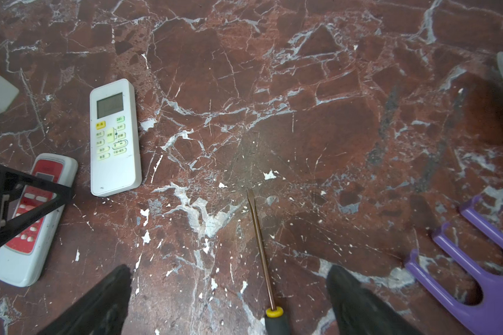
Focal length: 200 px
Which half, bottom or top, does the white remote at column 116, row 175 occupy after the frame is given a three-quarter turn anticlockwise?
top

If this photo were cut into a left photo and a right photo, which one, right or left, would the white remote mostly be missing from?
right

